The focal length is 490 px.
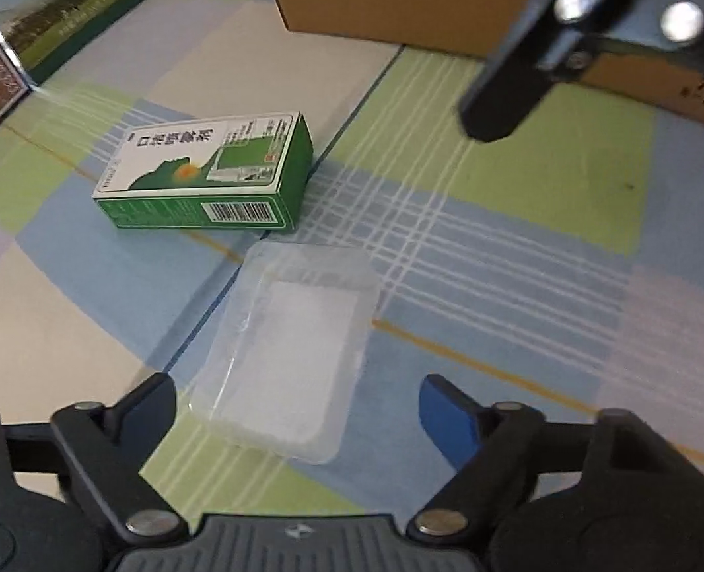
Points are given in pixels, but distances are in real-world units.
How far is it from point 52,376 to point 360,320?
0.533 feet

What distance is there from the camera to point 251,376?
0.210 metres

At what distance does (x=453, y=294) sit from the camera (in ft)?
0.700

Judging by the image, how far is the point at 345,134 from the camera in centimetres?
27.4

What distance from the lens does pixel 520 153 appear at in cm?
24.6

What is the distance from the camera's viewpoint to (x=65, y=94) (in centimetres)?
37.2

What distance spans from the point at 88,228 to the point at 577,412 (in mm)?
280

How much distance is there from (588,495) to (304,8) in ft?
1.129

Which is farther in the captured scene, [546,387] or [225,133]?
[225,133]

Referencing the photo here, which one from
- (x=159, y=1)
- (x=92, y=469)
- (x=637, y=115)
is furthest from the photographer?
(x=159, y=1)

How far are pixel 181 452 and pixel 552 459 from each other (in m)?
0.157

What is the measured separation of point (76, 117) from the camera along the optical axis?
0.346m

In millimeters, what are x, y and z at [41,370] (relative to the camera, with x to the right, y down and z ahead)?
(-164, 47, 228)

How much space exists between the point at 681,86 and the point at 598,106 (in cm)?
5.4

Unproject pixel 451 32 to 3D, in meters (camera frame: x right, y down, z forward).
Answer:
(0.065, -0.156, 0.280)

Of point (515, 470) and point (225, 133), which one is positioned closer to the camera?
point (515, 470)

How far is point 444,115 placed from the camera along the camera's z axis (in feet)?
0.884

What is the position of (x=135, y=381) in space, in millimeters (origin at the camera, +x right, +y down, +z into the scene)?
(-100, 45, 217)

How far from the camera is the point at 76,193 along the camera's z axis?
0.967 feet

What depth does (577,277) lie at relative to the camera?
20.5cm

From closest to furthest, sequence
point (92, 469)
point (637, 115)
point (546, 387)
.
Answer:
point (92, 469) → point (546, 387) → point (637, 115)

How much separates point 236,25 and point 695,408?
1.334ft

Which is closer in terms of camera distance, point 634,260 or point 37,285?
point 634,260
